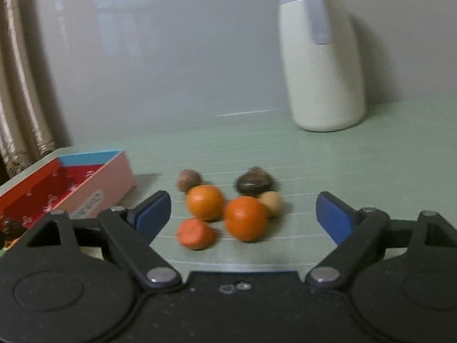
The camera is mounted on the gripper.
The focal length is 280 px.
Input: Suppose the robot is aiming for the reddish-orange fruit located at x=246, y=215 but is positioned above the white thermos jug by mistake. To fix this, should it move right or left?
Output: Left.
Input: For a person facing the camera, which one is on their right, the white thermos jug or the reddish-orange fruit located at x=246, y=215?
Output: The reddish-orange fruit.
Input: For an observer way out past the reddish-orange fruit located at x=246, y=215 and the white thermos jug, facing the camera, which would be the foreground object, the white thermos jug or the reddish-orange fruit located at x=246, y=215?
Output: The white thermos jug.
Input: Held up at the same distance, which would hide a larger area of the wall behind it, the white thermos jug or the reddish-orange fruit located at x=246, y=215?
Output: The white thermos jug.
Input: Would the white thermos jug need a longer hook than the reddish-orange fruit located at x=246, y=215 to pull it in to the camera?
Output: Yes.
